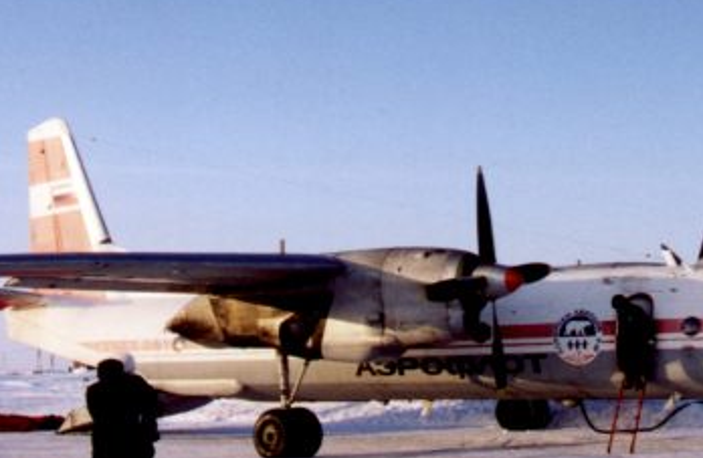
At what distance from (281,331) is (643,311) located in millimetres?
5725

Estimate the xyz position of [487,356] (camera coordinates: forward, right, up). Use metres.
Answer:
(19.10, 2.26, -2.12)

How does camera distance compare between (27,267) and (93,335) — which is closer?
(27,267)

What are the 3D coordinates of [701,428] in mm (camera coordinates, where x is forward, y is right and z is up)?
(22815, 7085, -4050)

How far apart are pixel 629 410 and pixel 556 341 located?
7648 mm

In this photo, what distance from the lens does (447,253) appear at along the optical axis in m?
17.7

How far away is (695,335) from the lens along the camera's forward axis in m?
17.7

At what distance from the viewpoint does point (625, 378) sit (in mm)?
18101

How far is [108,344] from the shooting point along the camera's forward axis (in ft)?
77.8

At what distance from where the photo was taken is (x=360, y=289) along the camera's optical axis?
17.8 meters

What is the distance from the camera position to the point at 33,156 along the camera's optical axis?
89.4 ft

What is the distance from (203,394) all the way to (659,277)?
30.9 ft

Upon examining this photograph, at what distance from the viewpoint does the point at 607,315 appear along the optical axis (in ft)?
60.3

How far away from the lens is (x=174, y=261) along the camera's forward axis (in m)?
16.6

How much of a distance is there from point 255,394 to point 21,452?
435 cm

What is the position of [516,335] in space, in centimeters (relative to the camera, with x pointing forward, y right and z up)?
(1897, 272, -177)

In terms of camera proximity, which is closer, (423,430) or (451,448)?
(451,448)

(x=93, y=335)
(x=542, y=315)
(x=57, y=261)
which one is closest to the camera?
(x=57, y=261)

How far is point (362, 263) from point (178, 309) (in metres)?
5.44

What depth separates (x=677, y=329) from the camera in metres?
17.9

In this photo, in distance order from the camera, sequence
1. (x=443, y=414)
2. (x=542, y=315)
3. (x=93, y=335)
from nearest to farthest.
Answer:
(x=542, y=315) < (x=93, y=335) < (x=443, y=414)

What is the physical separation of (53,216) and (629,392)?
14.1m

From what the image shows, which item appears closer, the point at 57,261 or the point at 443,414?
the point at 57,261
